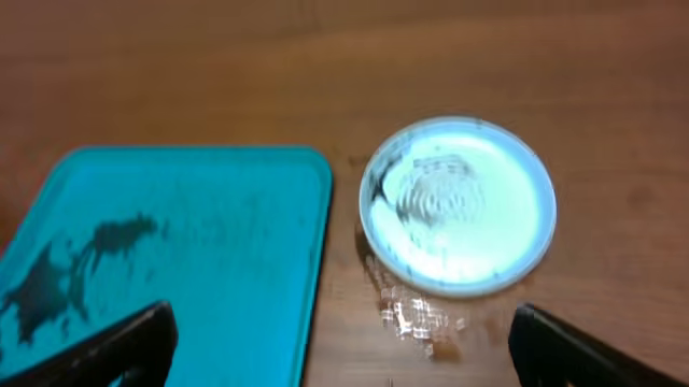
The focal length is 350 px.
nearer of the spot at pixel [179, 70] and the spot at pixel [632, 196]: spot at pixel [632, 196]
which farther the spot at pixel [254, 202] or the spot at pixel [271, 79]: spot at pixel [271, 79]
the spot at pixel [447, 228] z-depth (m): 0.344
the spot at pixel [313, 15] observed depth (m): 0.527
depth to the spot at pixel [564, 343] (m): 0.072
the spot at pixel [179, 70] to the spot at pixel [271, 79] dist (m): 0.174
